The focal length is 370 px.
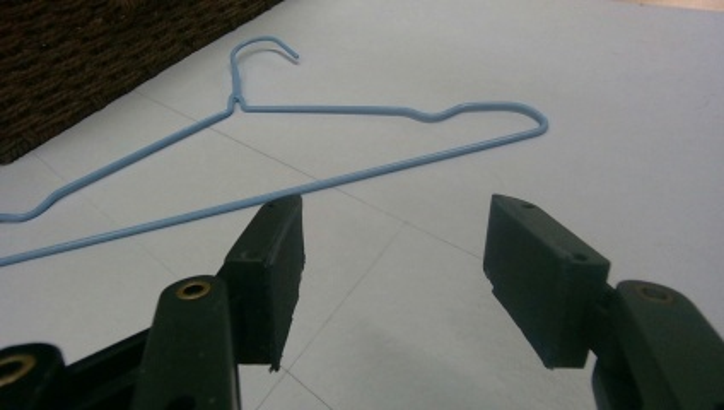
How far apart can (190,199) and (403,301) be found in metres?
0.149

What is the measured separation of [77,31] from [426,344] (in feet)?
1.106

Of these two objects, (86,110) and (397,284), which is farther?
(86,110)

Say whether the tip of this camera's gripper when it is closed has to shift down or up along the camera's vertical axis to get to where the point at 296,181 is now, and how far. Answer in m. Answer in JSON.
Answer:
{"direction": "up", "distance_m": 0.020}

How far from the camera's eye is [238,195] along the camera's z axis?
22.8 cm

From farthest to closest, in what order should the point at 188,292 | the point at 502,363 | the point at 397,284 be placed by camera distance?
1. the point at 397,284
2. the point at 502,363
3. the point at 188,292

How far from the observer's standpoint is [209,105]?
298 mm

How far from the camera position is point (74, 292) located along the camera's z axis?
0.196 m

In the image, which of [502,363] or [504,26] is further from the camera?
[504,26]

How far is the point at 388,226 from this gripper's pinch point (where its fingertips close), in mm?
87

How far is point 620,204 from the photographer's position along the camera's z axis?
0.189 metres

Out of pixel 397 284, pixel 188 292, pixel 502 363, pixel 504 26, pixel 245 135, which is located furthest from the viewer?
pixel 504 26

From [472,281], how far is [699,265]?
9.8 cm

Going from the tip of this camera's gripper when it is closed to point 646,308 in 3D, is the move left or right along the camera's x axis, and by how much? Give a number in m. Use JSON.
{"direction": "right", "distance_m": 0.039}

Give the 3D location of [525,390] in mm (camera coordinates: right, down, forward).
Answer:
(62, 71, 140)

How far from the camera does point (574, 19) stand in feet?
1.026

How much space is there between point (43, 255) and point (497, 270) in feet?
0.826

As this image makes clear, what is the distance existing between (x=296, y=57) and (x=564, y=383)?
30.3cm

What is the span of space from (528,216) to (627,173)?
0.512 ft

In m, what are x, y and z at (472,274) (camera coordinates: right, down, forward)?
(0.052, 0.033, 0.174)

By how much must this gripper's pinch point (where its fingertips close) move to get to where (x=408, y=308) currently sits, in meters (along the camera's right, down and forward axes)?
(0.013, 0.040, 0.055)

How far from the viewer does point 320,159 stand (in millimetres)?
240

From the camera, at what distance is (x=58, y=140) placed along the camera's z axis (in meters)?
0.292

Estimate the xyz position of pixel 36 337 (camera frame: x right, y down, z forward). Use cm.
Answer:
(-16.0, 6.5, 18.1)

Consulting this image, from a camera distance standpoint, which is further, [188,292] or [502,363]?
[502,363]

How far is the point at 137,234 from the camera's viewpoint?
8.57 inches

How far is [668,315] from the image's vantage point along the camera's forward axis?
6.0cm
